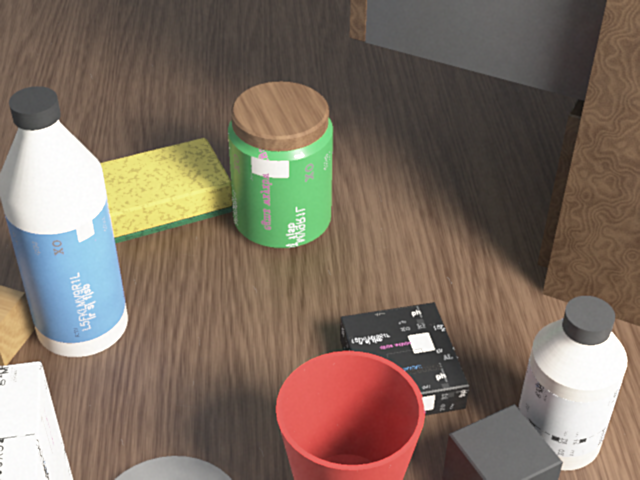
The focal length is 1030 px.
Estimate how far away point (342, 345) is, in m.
0.767
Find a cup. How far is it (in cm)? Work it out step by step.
Position in the image: (349, 418)
Endpoints: (277, 415), (424, 415)
Span in the image = 424 - 277 = 147 px
Real span ≈ 8.7 cm
Distance from the camera = focal length · real span / span in the image = 1030 · 8.7 / 147 = 61.0 cm
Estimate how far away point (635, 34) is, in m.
0.642
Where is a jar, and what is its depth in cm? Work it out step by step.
Position in the image: (281, 164)
Endpoints: (280, 82), (280, 247)
Span in the image = 247 - 82 = 165 px
Real span ≈ 13.3 cm
Distance from the camera = focal length · real span / span in the image = 1030 · 13.3 / 165 = 83.0 cm
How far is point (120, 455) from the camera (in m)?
0.698
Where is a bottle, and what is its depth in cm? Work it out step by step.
Position in the image: (61, 230)
Endpoints: (9, 230), (108, 212)
Span in the image = √((108 - 9)² + (230 - 212)²) = 101 px
Real span ≈ 6.6 cm
Distance from the camera = focal length · real span / span in the image = 1030 · 6.6 / 101 = 67.3 cm
